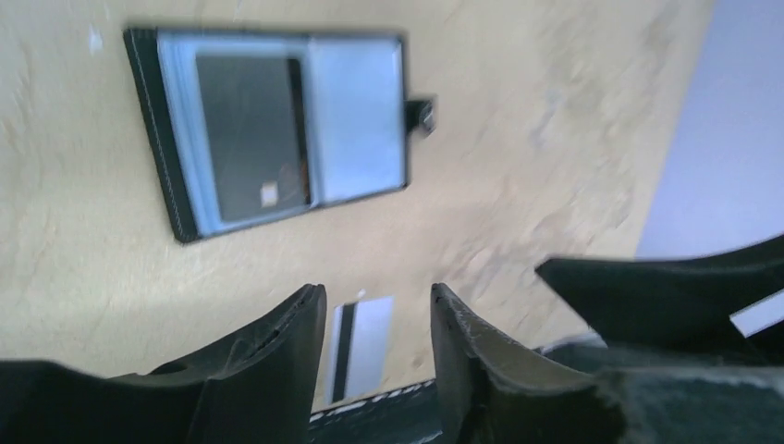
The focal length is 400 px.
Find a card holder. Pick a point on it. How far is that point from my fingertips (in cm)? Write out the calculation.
Where the fingertips would meet: pixel (377, 293), depth ≈ 14.8 cm
Card holder: pixel (281, 115), depth ≈ 21.6 cm
Forward = object depth - fingertip depth = 21.6 - 14.8 = 6.8 cm
Right of the fingertips ≈ -5.6 cm
Down from the fingertips ≈ -8.5 cm
Total distance = √(forward² + right² + down²) = √(6.8² + (-5.6)² + (-8.5)²) = 12.2 cm
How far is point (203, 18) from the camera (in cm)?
19.1
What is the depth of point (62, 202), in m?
0.177
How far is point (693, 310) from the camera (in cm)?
18.2
